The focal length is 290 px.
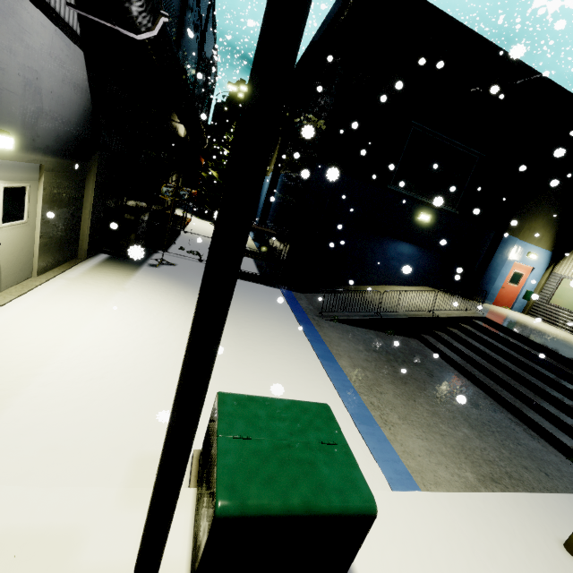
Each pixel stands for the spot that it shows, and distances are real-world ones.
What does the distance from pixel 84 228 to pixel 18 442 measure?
6.70m

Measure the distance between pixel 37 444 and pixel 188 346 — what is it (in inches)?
118

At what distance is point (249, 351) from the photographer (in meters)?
6.36

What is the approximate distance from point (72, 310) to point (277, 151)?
58.1 feet

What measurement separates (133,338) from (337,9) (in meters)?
12.7

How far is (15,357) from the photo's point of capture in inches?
166

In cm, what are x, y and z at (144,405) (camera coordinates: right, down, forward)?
(-203, 170, 410)

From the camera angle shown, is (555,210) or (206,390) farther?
(555,210)

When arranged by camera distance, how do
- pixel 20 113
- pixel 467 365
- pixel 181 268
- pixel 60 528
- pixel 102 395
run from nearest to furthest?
pixel 60 528
pixel 102 395
pixel 20 113
pixel 467 365
pixel 181 268

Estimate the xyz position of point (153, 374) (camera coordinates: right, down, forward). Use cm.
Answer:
(-220, 146, 475)

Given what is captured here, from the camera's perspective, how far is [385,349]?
8.84 m

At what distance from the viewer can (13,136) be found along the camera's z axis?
4.88 m

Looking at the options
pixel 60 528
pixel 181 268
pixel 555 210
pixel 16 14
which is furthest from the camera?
pixel 555 210

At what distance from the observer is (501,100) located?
12.1 m

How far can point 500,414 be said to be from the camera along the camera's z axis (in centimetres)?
710

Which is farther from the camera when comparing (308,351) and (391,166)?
(391,166)

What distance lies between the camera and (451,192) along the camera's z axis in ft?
43.1

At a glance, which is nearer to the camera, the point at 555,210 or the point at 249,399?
the point at 249,399

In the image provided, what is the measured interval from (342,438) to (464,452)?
12.3 feet

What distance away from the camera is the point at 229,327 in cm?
718

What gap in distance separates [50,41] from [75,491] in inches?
286

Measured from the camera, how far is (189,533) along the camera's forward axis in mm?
2672

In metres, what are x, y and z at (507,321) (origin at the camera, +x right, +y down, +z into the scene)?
(8.82, 1.41, 11.45)
